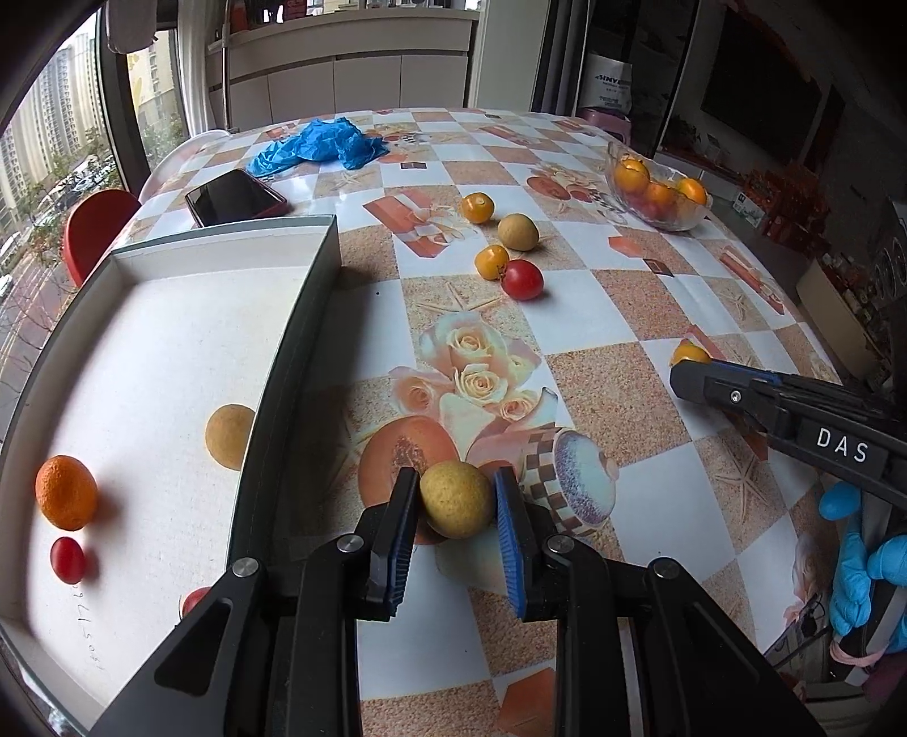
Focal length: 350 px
Along the viewing direction, how far away is the small orange fruit at (688, 355) (centimetres)? Round it. 15 centimetres
Along the viewing direction, how far away is the yellow-green fruit at (456, 499) (centimetres)? Round it. 10 centimetres
Along the viewing direction, how far away is the tan fruit at (229, 436) (centimetres)? Round it. 11 centimetres
Give me the direct distance from the yellow-green fruit at (456, 499) to the tan fruit at (229, 436). Measure in centimetres. Round it. 8 centimetres
With the gripper opened to 1 centimetre, will the yellow-green fruit at (456, 499) fit between the fingers? No
